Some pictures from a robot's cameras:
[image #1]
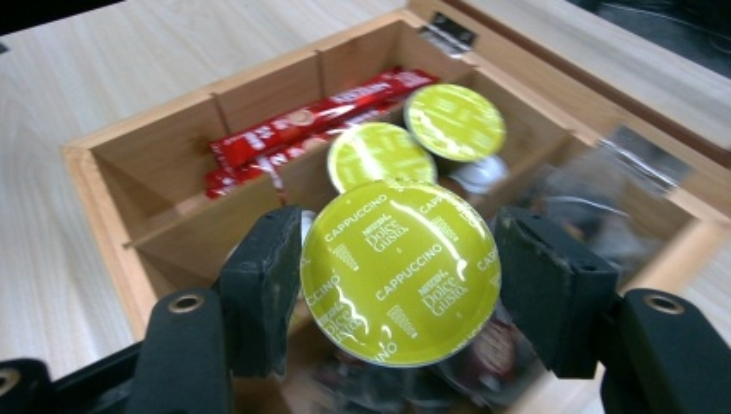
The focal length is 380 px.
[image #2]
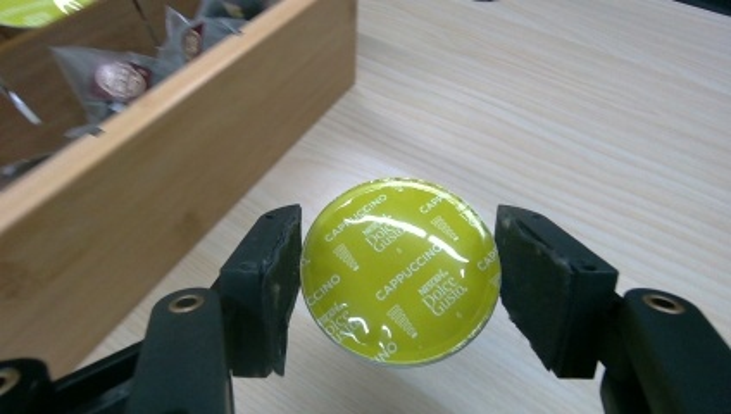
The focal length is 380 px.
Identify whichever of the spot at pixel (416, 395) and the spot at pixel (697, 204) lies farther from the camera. The spot at pixel (697, 204)
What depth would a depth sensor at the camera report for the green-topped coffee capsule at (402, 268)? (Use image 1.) 8.8 centimeters
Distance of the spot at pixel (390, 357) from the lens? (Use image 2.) 8.3 centimeters
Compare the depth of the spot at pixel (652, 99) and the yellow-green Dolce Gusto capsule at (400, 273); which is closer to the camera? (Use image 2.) The yellow-green Dolce Gusto capsule at (400, 273)
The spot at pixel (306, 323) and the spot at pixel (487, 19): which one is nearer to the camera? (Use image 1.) The spot at pixel (306, 323)
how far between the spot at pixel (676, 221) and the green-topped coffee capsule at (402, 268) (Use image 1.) 16.1 centimeters
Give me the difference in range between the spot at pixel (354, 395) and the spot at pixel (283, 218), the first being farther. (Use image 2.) 5.8 centimeters
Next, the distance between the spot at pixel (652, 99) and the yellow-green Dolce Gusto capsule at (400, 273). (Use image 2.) 27.8 centimeters
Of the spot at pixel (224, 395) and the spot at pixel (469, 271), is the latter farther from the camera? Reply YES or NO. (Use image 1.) YES
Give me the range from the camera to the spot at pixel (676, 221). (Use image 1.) 17.3 centimeters
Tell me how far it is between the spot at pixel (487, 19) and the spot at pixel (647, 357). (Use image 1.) 22.4 centimeters
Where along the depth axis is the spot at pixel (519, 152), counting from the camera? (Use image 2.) 22.9 centimeters
